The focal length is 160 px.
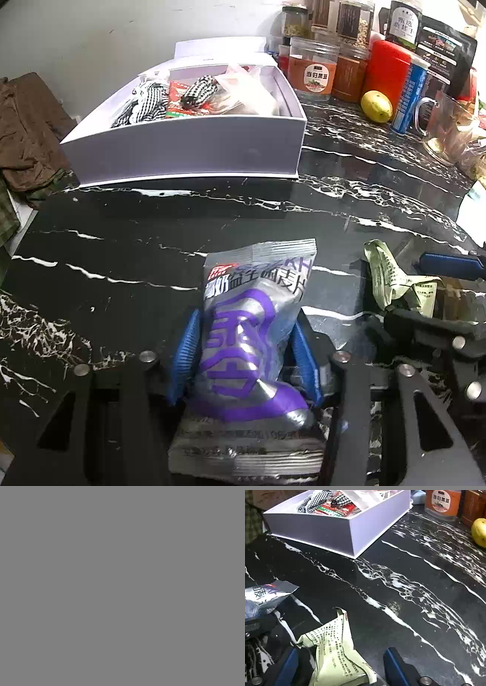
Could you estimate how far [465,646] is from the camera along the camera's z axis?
0.398 ft

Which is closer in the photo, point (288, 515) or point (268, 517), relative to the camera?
point (288, 515)

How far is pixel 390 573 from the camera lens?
0.184 m

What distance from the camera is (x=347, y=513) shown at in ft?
0.935

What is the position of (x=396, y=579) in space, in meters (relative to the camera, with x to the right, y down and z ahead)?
(0.036, -0.010, 0.178)

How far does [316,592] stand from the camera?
0.551ft

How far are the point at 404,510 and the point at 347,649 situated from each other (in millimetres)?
303

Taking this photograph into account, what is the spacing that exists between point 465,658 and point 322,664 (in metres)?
0.129

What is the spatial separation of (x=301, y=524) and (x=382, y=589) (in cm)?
15.6

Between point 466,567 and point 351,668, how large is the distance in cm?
20.7

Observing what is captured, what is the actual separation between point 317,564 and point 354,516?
3.19 inches

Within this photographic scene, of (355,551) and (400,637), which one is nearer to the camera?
(400,637)

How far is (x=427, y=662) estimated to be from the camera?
11.5 centimetres

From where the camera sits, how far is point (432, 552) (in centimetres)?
21.3

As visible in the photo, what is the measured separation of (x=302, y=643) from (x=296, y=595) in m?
0.063

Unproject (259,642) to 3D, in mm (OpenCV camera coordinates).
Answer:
(-109, 55, 127)

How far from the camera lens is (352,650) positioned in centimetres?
11.2

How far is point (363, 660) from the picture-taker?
10.8cm

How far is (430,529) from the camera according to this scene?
26.2 centimetres

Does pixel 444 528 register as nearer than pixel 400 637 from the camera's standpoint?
No

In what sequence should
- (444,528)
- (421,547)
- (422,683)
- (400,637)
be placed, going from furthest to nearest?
(444,528)
(421,547)
(400,637)
(422,683)

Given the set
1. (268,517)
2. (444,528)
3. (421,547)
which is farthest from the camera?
(444,528)

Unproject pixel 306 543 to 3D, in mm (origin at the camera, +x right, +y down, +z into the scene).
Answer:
(-95, -76, 239)
